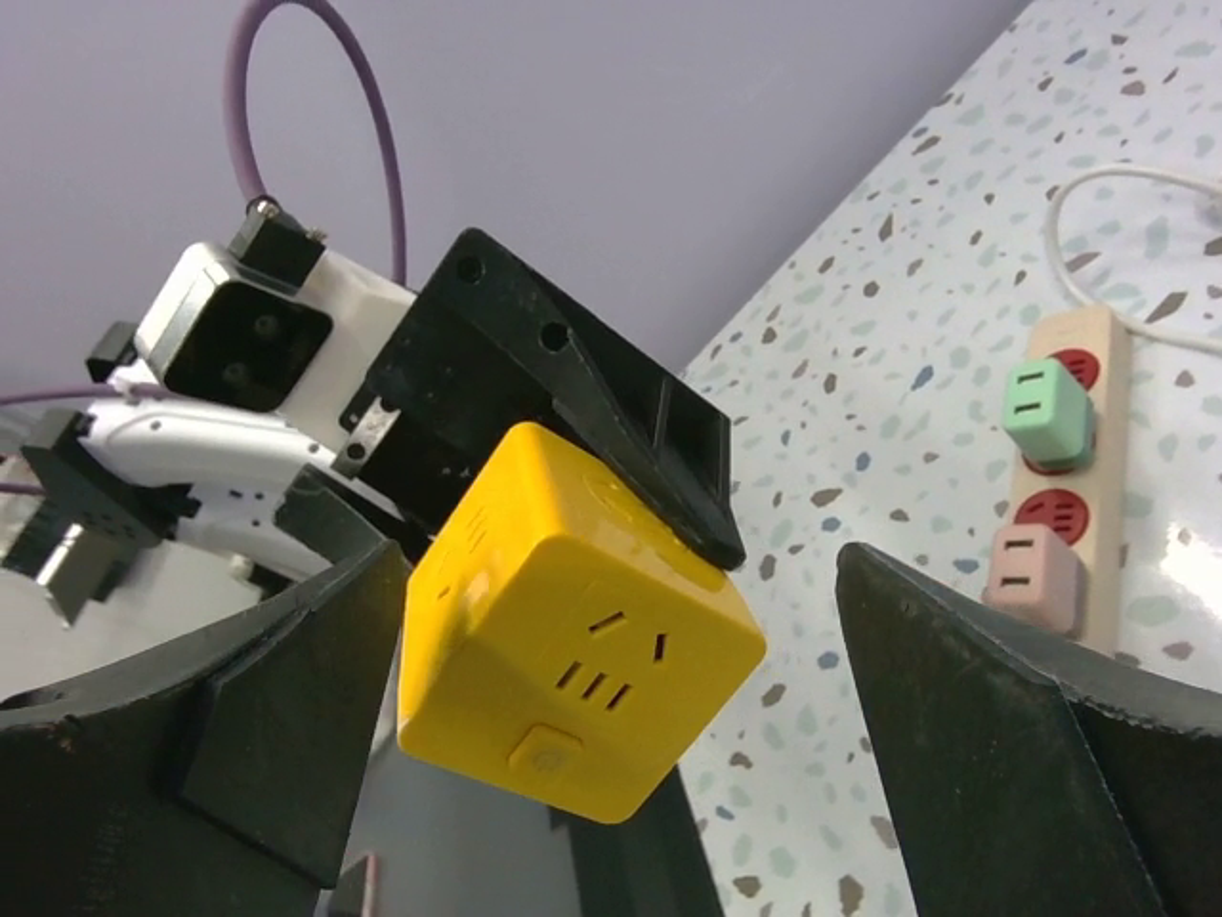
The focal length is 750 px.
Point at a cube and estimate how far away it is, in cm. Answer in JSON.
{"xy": [573, 650], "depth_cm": 14.4}
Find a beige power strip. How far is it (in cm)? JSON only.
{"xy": [1060, 478], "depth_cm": 38.9}
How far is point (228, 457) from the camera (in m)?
0.400
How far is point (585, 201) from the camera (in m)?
0.719
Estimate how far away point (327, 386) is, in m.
0.245
